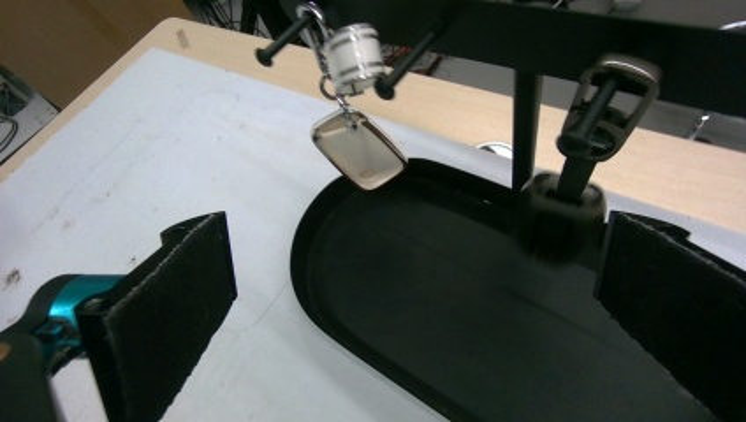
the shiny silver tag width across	3.6cm
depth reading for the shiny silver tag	24.7cm
